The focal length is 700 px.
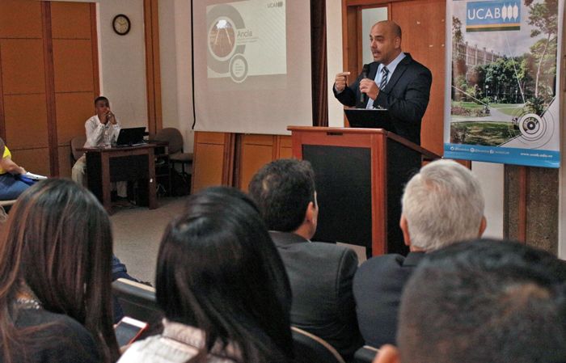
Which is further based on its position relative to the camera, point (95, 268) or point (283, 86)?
point (283, 86)

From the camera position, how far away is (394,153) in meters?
3.94

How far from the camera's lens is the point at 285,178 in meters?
2.51

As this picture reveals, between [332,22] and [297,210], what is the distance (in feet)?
15.6

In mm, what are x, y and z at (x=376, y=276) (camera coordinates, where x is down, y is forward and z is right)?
(276, 2035, 272)

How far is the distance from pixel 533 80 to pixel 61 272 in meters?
3.63

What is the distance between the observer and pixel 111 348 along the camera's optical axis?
175 cm

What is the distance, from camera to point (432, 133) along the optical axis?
6.26m

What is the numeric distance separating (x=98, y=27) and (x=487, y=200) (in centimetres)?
600

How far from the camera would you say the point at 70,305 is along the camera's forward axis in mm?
1667

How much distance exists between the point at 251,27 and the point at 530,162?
4.19 meters

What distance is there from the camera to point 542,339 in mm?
686

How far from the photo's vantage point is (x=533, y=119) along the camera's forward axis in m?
4.49

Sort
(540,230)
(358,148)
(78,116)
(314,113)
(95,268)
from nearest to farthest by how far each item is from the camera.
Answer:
(95,268)
(358,148)
(540,230)
(314,113)
(78,116)

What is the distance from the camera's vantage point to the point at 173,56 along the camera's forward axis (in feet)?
32.1

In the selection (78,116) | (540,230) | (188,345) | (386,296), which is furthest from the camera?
(78,116)

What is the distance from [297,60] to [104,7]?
3.26 metres

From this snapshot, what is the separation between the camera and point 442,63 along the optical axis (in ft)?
20.1

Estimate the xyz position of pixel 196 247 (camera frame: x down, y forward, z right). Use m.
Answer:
(0.12, 1.30, -0.16)

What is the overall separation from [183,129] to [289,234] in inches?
297

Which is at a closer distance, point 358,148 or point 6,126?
point 358,148

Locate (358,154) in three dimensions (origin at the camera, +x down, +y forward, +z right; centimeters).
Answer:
(-15, 399, 43)

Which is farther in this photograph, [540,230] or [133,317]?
[540,230]
